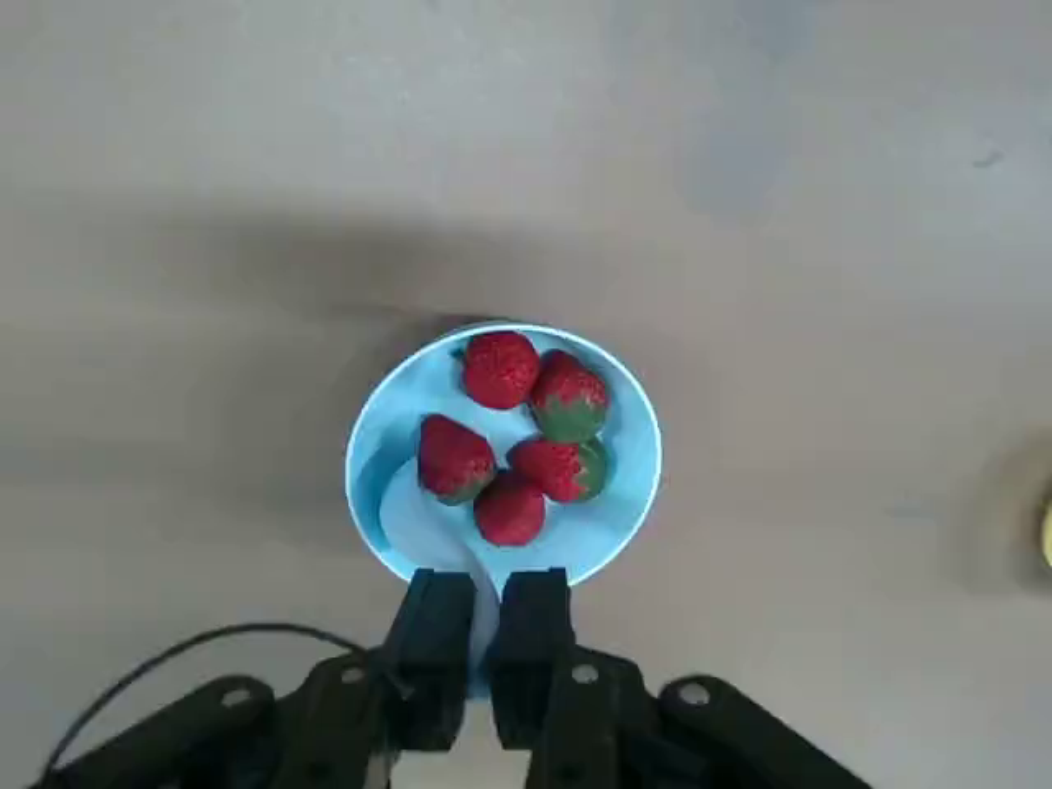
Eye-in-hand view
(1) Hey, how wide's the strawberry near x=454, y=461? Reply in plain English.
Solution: That'd be about 1.2 in.
